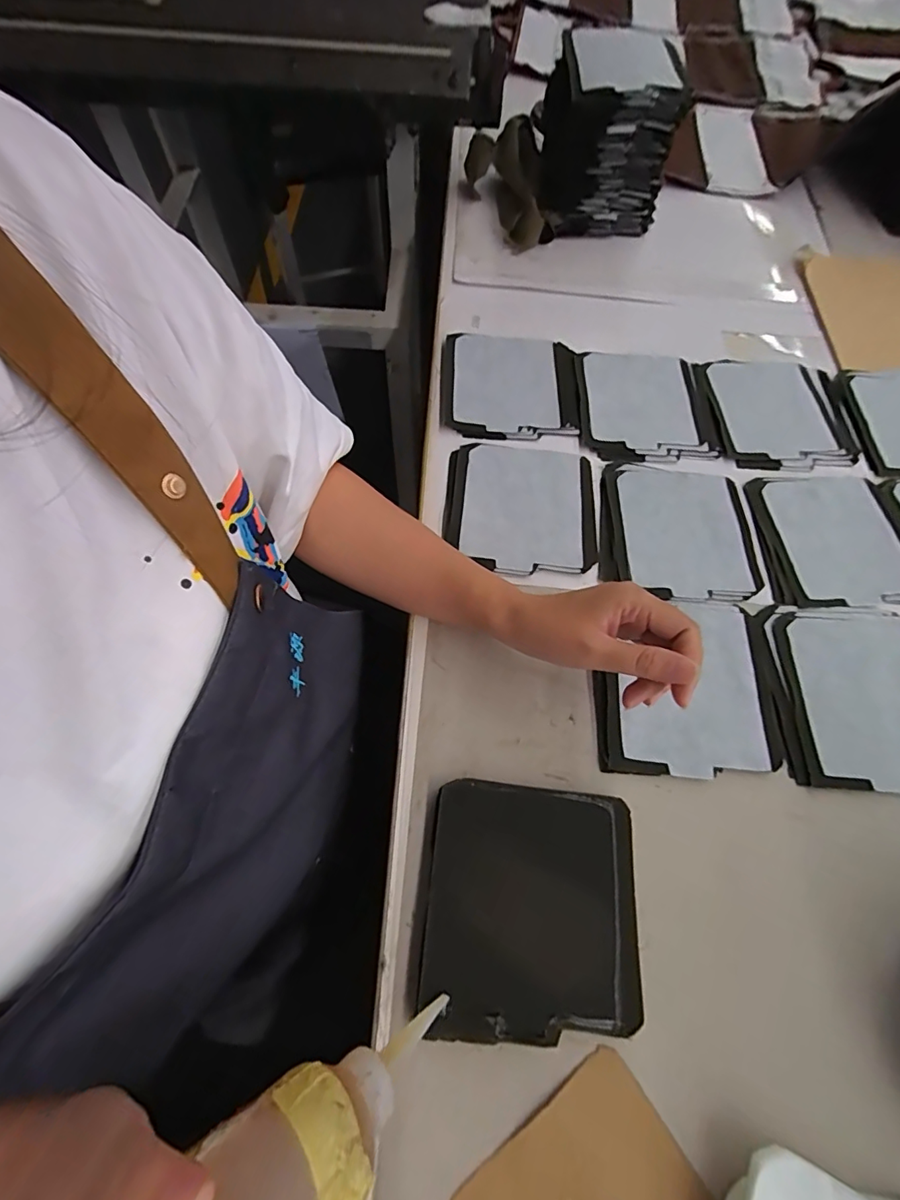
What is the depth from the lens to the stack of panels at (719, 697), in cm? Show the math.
Edge pixels: (595, 704), (772, 704)
Actual size across the view: about 13.7 cm
Apparent size = 772 - 595 = 177 px
Focal length: about 490 px
Depth = focal length * actual size / apparent size = 490 * 13.7 / 177 = 37.9 cm
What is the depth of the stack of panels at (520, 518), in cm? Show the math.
Edge pixels: (444, 512), (595, 513)
Actual size across the view: about 13.7 cm
Apparent size = sqrt((595 - 444)^2 + (513 - 512)^2) = 151 px
Depth = focal length * actual size / apparent size = 490 * 13.7 / 151 = 44.5 cm
